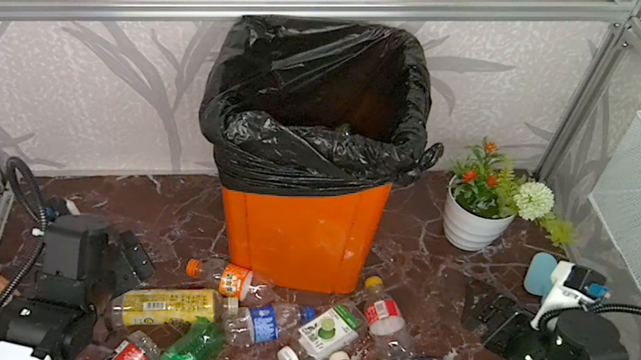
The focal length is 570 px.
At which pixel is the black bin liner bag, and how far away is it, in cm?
(288, 106), 102.7 cm
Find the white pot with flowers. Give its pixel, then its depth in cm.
(485, 193), 100.5 cm
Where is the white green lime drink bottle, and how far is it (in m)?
(336, 326), 0.956 m
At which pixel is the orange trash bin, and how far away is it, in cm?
(302, 242), 105.9 cm
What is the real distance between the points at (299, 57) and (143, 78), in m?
0.32
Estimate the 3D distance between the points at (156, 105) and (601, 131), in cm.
85.9
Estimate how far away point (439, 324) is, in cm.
100.3
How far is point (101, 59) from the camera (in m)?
1.06
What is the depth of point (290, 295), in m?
1.04
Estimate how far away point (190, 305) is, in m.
0.96
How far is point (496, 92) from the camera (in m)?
1.12
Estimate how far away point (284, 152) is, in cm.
74.8
